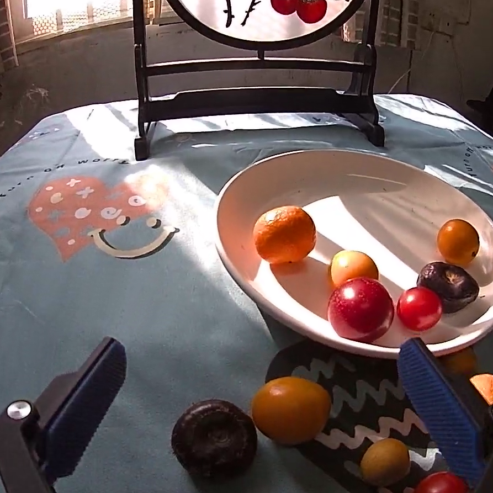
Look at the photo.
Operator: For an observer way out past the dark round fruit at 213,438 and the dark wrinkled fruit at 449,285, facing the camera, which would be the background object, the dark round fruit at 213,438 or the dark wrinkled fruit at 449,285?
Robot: the dark round fruit
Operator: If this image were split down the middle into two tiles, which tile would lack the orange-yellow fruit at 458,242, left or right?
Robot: left
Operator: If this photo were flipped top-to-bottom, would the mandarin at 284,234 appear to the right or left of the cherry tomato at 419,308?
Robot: left
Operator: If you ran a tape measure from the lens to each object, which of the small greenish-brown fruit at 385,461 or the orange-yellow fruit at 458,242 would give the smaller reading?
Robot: the small greenish-brown fruit
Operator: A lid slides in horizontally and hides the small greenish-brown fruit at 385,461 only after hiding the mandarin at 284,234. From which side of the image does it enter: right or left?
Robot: left
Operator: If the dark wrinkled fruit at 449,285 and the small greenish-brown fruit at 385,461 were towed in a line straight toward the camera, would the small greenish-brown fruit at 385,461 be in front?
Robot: yes
